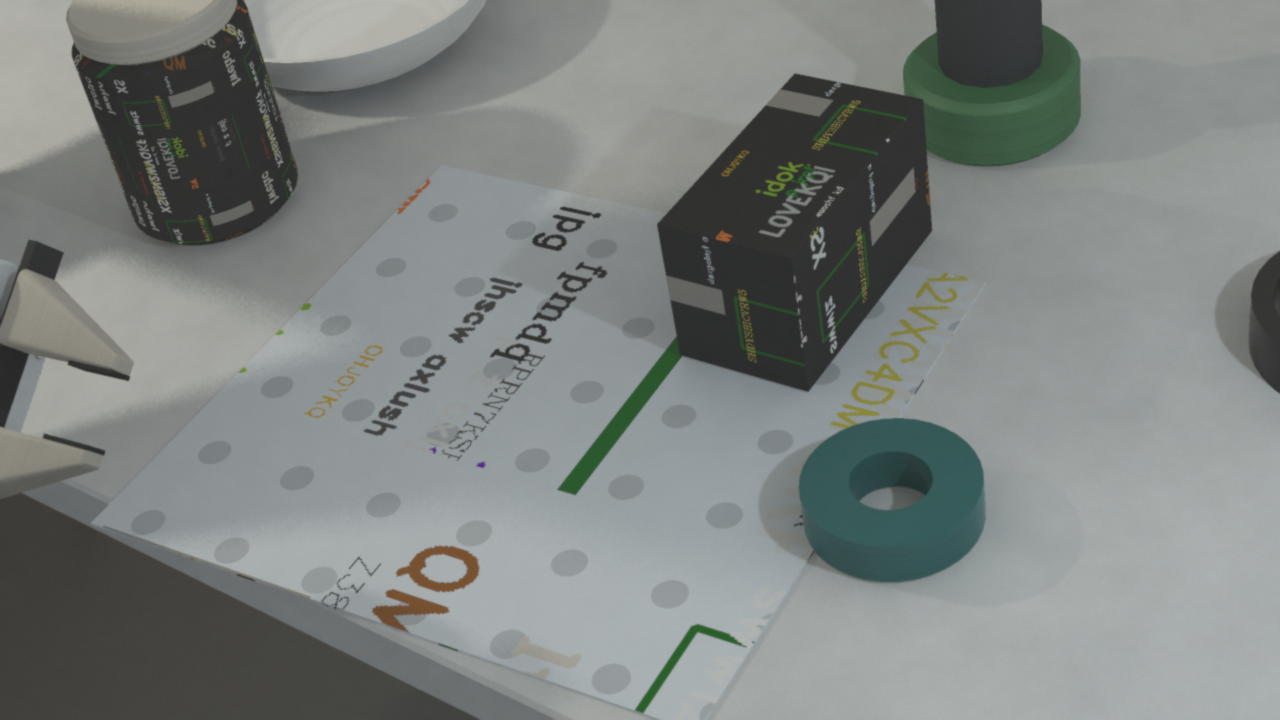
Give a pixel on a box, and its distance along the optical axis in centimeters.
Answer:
(798, 229), 81.7 centimeters

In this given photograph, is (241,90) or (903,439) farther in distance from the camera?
(241,90)

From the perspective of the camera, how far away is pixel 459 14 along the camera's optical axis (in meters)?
1.057

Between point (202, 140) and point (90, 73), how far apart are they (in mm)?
59

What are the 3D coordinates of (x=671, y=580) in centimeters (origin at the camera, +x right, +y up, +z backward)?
(1.2, -8.4, -78.0)

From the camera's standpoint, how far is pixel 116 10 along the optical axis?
3.101 ft

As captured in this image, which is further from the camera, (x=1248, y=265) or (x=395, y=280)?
(x=395, y=280)

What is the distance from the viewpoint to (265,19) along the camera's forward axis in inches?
44.94

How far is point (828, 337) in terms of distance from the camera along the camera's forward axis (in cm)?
85.3

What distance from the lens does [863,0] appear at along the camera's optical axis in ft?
3.558

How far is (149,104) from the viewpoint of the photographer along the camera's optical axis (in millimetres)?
942

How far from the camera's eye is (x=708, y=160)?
99.3cm

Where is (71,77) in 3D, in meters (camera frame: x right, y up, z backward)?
(-0.319, 0.159, -1.147)

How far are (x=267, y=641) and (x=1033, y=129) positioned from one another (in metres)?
1.218

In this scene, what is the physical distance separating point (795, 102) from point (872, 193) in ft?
0.199

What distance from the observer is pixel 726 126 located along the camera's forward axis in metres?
1.013

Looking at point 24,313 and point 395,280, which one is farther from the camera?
point 395,280

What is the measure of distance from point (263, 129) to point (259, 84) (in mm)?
22
